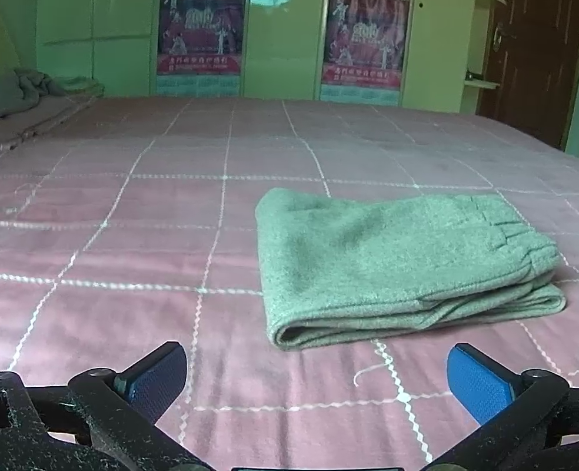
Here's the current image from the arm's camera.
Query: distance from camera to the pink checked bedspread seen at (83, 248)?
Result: 44.3 cm.
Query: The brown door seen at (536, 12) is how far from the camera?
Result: 235.1 cm.
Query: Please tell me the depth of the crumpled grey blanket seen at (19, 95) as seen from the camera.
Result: 119.2 cm.
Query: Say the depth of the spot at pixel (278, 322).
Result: 32.4 cm.
